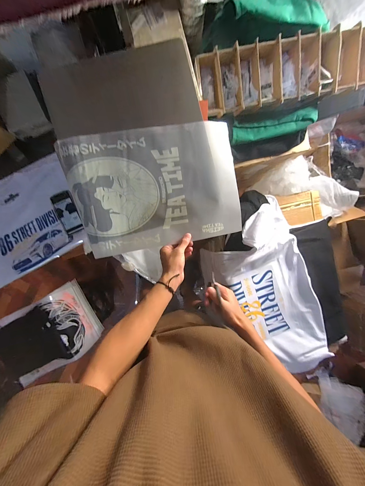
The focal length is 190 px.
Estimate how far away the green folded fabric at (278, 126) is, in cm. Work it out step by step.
Edges: (229, 134), (317, 117)
Actual size ≈ 33.5 cm
Apparent size = sqrt((317 - 229)^2 + (134 - 117)^2) = 90 px
Distance = focal length * actual size / apparent size = 190 * 33.5 / 90 = 70.7 cm
